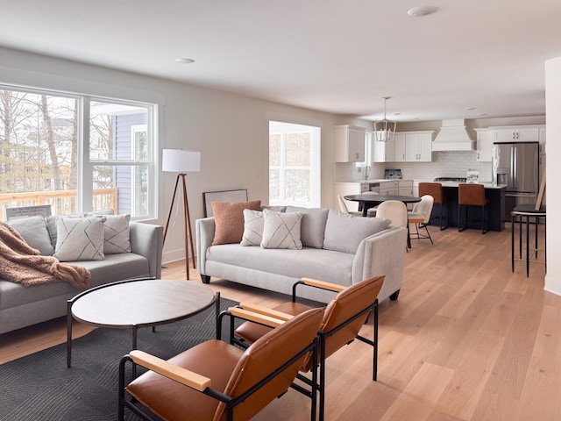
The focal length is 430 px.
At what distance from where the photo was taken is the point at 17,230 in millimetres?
3658

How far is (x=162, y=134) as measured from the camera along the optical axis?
217 inches

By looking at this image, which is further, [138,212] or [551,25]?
[138,212]

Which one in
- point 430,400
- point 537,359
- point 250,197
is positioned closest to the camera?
point 430,400

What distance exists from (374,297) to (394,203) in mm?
3820

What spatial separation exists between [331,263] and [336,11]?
198cm

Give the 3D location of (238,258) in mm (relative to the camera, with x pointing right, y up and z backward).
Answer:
(-416, -477, -4320)

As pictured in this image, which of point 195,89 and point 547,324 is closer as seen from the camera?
point 547,324

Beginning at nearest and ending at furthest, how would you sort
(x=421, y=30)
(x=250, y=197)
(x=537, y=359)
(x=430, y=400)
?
(x=430, y=400) < (x=537, y=359) < (x=421, y=30) < (x=250, y=197)

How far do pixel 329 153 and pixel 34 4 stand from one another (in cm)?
680

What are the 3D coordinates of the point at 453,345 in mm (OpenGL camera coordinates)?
(1250, -972, -3127)

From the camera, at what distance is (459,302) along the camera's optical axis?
4102 millimetres

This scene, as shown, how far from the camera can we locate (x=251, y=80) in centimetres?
552

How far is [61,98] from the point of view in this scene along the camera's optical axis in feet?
15.1

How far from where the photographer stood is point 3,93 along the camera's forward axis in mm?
4176

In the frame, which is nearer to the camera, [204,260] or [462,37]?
[462,37]

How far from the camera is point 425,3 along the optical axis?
9.60ft

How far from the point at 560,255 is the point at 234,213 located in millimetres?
3342

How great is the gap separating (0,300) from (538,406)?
11.1 feet

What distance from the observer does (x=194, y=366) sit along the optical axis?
191 centimetres

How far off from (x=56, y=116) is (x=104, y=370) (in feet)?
9.94

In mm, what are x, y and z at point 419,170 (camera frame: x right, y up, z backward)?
(3603, 1034, -11227)

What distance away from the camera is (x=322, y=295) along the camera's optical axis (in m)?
3.71
